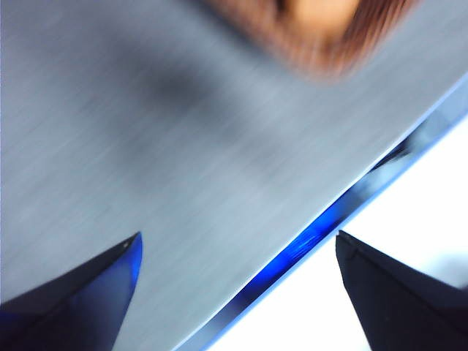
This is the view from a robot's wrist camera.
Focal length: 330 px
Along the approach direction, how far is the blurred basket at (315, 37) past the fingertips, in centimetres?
Close to 22.1 cm.
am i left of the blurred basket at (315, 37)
yep
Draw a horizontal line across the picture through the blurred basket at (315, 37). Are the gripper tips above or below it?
In the picture, the gripper tips are below the blurred basket at (315, 37).
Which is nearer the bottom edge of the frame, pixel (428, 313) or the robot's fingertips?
Pixel (428, 313) is nearer the bottom of the frame than the robot's fingertips.
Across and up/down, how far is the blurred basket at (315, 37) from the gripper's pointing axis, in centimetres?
Go 7.1 cm right and 8.4 cm up.
